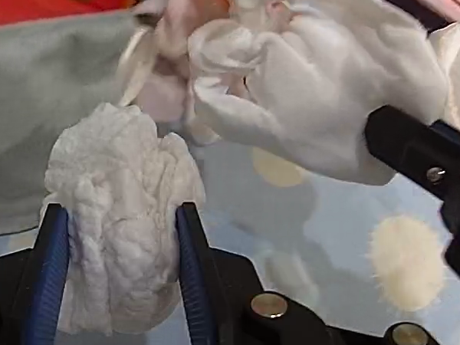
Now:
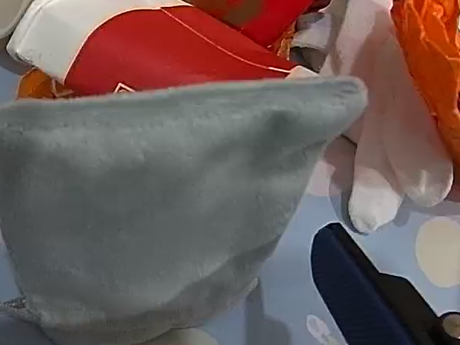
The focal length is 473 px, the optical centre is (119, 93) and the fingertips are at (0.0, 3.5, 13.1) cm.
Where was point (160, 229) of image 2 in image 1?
[18, 115]
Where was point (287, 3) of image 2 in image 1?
out of view
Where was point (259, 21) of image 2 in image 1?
out of view
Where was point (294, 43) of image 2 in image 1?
[136, 11]
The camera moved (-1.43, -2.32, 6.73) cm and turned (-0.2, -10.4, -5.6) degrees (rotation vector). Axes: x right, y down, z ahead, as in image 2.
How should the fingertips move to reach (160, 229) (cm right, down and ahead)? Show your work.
Match in image 1: (18, 115)
Lens distortion: small
With the camera's turn undone = (18, 115) rotated by (0.2, 10.4, 5.6) degrees = (104, 107)
Parallax in y = 107 - 229 = -122 px
Pixels from centre = 107 - 93 = 14 px
Depth = (focal length * move down - pixels from centre * move ahead) / parallax = (473 * (-2.32) - 14 * 6.73) / (-122) = (-1097.36 - 94.22) / (-122) = -1191.58 / (-122) = 9.8 cm
Right of the camera = (x - centre x) * depth / focal length = (160 - 119) * 9.8 / 473 = 0.8 cm
Down from the camera = (y - centre y) * depth / focal length = (229 - 93) * 9.8 / 473 = 2.8 cm
Offset = (right, down, depth) - fingertips = (0.8, 2.8, 9.8) - (0.0, 3.5, 13.1) = (0.8, -0.7, -3.3) cm
Between the fingers? maybe
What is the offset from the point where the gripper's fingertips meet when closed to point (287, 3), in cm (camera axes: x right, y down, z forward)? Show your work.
Match in image 1: out of view, so can't triangulate
Estimated depth ≈ 17.7 cm
Right of the camera ≈ 6.7 cm
Down from the camera ≈ -3.6 cm
Offset = (right, down, depth) - fingertips = (6.7, -3.6, 17.7) - (0.0, 3.5, 13.1) = (6.7, -7.1, 4.6) cm
Between the fingers? no
